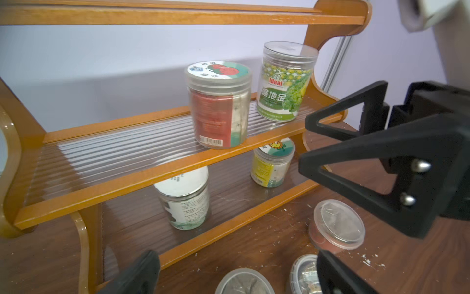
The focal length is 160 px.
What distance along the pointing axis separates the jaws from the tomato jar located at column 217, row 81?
12.8 cm

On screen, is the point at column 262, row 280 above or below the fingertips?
Below

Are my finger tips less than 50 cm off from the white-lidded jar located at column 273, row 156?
Yes

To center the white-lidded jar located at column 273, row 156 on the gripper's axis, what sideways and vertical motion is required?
7.3 cm to the right, 5.3 cm down

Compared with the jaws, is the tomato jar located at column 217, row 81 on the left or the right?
Left

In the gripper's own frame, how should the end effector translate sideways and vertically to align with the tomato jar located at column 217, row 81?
1.8 cm to the left, 7.7 cm up

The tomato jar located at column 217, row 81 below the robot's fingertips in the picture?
No

